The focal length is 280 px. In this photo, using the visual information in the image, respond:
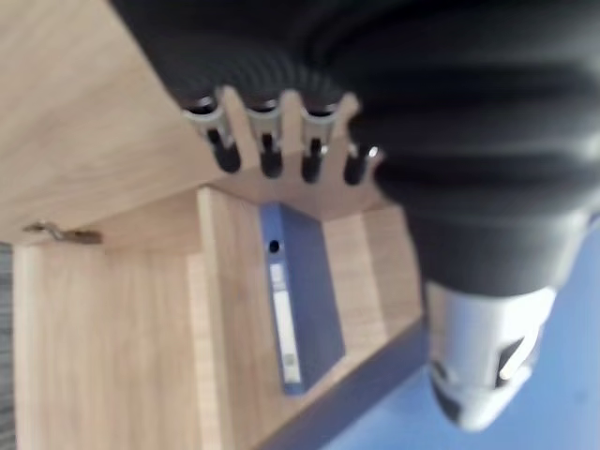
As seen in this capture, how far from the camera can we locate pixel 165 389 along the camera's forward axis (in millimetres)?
663

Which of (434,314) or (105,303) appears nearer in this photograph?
(434,314)

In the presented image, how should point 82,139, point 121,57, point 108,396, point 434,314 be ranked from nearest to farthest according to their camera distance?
point 434,314
point 121,57
point 82,139
point 108,396

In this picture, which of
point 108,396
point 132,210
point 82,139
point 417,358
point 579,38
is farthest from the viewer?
point 108,396

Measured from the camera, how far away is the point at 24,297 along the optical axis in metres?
0.495

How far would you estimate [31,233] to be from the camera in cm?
45.9

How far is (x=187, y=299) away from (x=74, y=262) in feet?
0.948

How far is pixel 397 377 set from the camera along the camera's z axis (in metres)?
0.158

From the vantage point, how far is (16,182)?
1.052ft

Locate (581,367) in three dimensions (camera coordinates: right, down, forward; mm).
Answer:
(133, 66, 135)

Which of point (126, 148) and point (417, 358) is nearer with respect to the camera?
point (417, 358)

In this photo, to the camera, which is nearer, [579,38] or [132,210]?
[579,38]

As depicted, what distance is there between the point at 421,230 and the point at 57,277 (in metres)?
0.675

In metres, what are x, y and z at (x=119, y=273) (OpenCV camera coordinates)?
(-0.413, 0.091, 0.624)

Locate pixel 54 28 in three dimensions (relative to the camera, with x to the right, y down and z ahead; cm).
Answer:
(-15.2, -12.2, 16.7)

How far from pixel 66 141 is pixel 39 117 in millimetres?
31

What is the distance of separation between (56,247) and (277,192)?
0.447 meters

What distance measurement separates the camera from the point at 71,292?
538 millimetres

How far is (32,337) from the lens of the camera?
18.70 inches

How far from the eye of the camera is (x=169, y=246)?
66.1 centimetres

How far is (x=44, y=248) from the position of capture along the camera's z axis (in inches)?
20.21

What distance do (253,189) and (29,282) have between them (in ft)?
1.486

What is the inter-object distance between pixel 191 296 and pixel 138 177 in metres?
0.531
